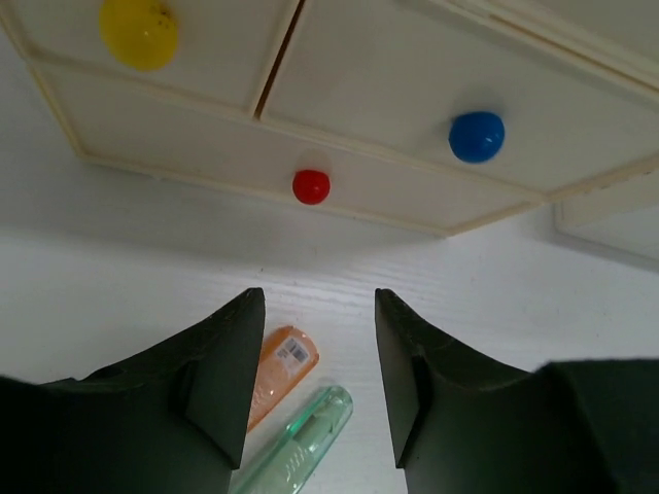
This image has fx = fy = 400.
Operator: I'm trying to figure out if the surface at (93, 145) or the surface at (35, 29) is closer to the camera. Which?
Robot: surface at (35, 29)
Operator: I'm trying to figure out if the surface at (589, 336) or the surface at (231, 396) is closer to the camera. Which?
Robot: surface at (231, 396)
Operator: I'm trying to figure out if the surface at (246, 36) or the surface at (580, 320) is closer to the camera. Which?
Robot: surface at (246, 36)
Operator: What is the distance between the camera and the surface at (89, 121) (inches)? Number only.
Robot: 6.5
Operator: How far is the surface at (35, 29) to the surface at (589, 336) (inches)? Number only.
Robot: 14.6
